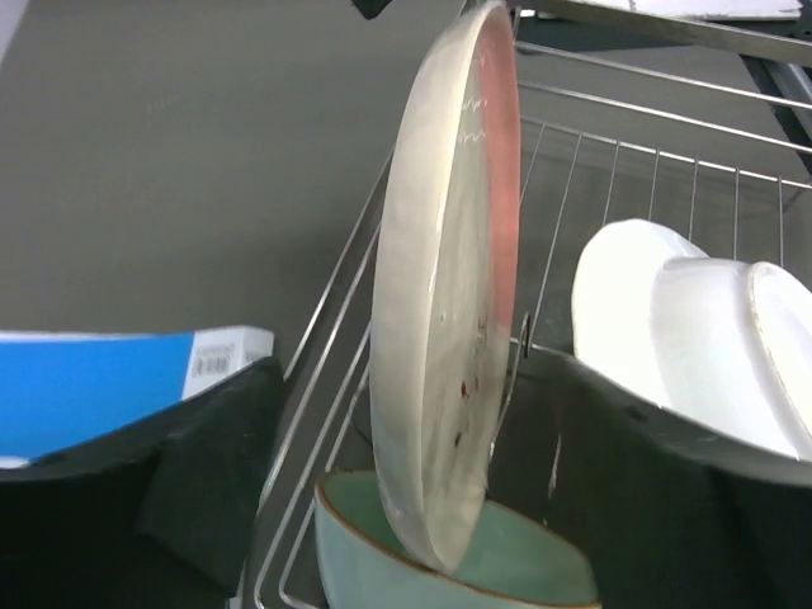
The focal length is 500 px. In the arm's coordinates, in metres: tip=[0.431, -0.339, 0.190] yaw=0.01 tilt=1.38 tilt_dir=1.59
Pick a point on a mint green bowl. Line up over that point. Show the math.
Mint green bowl: pixel (382, 569)
Spot straight below the gripper: (415, 369)
Error right in the picture ~ -0.012 m
Error up in the picture ~ -0.053 m
Picture right, in the arm's axes = (cos(yaw), sin(yaw)) = (cos(0.01), sin(0.01)) = (1.000, 0.010)
Picture up, in the arm's axes = (-sin(yaw), cos(yaw)) = (-0.010, 1.000)
Move = error right * picture right + error up * picture up = -0.012 * (1.000, 0.010) + (-0.053) * (-0.010, 1.000) = (-0.011, -0.053) m
New position = tip + move = (0.431, -0.339) + (-0.011, -0.053) = (0.420, -0.392) m
Distance to move = sqrt((-0.011)**2 + (-0.053)**2) = 0.054 m
Lined up before moving (within 0.02 m)? 0.054 >= 0.02, so no
